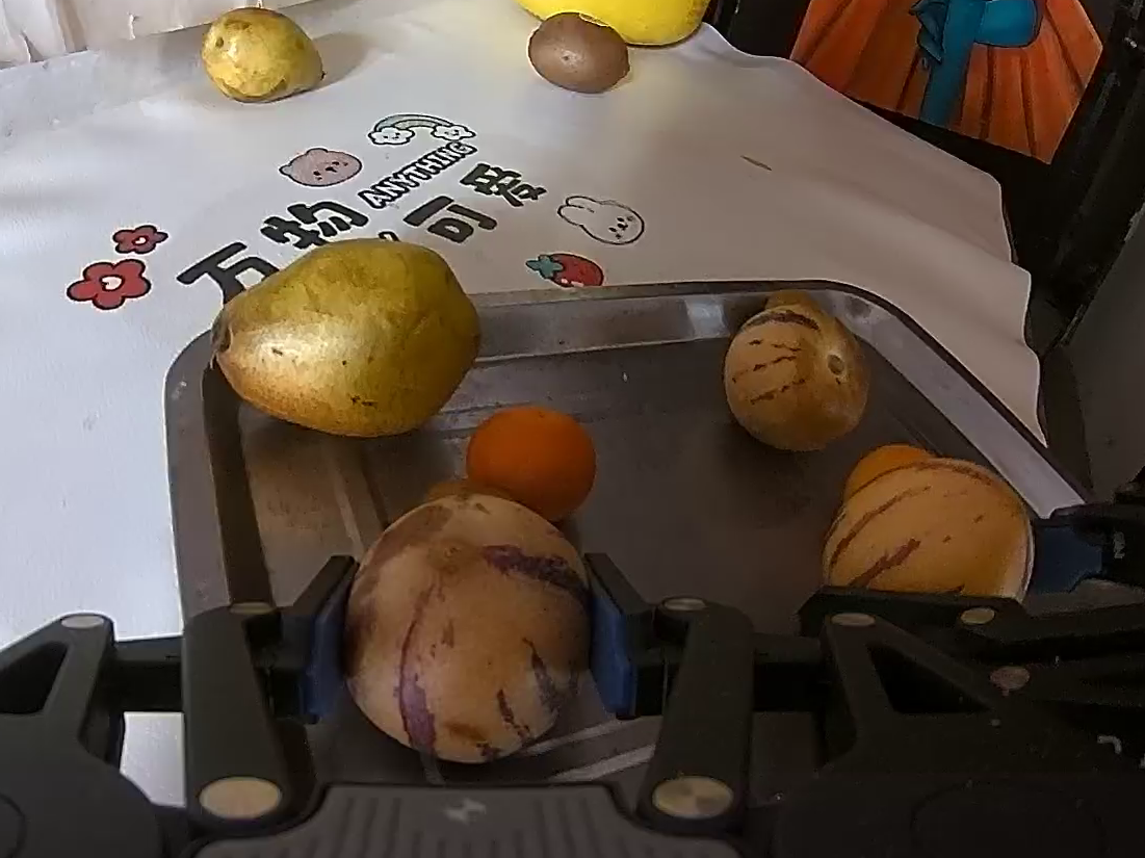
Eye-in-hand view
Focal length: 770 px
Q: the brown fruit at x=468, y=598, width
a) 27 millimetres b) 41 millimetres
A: b
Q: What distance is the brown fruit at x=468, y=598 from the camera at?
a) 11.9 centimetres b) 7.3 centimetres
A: a
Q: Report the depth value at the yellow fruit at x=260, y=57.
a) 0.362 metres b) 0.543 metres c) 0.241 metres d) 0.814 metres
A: a
